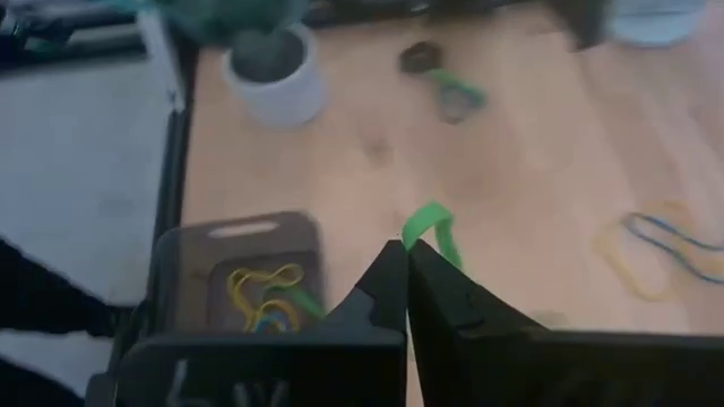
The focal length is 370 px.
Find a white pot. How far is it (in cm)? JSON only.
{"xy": [285, 102], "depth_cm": 38.3}
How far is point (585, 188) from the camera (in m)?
0.375
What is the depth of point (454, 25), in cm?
46.7
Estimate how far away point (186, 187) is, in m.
0.404
